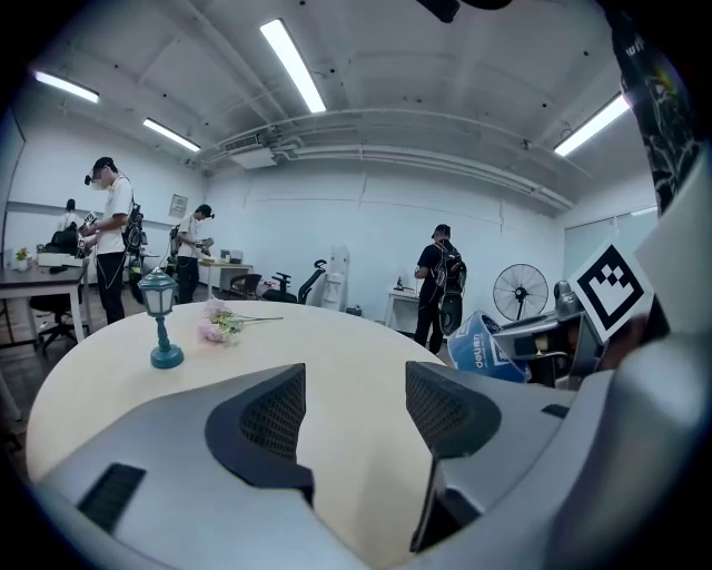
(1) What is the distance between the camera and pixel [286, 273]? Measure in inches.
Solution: 122.6 inches
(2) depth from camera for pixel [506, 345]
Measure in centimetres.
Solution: 13.2 centimetres
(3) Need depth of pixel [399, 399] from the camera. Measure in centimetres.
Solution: 29.0 centimetres
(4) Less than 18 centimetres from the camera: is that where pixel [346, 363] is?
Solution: no
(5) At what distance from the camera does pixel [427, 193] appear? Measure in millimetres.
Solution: 2643 millimetres
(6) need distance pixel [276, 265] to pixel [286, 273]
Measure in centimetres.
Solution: 28.2 centimetres
